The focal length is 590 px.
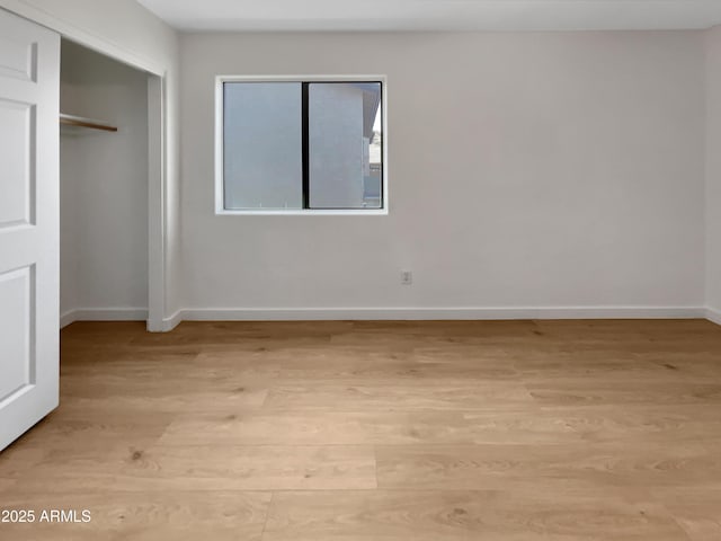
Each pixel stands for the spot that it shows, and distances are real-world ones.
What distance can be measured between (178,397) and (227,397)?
0.25m

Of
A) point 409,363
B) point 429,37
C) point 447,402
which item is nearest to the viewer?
point 447,402

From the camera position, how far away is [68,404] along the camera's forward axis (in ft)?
9.71

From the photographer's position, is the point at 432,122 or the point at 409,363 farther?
the point at 432,122

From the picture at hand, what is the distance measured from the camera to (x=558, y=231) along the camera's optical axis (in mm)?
4855

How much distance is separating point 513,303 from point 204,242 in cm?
258

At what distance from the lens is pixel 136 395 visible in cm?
311

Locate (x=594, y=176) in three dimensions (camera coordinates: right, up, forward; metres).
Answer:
(1.89, 0.76, 4.82)

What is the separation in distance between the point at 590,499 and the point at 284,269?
3.29m

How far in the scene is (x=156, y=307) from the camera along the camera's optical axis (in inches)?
178

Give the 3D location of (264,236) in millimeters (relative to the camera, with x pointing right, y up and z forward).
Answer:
(-788, 281, 4867)

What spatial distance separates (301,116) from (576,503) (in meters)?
3.82

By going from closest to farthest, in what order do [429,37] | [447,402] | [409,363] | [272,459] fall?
[272,459] → [447,402] → [409,363] → [429,37]

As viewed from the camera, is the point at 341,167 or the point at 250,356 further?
the point at 341,167

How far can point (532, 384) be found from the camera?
10.7ft

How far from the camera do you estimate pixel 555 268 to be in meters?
4.88

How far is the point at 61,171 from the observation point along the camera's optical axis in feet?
15.3

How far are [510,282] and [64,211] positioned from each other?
3.63 metres

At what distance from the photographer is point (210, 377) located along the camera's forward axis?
136 inches

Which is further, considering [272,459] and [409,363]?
[409,363]

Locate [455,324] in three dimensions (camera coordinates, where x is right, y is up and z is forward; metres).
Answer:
(0.76, -0.43, 4.76)

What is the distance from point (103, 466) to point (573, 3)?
3.91 metres

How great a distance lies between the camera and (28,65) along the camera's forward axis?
2.55m
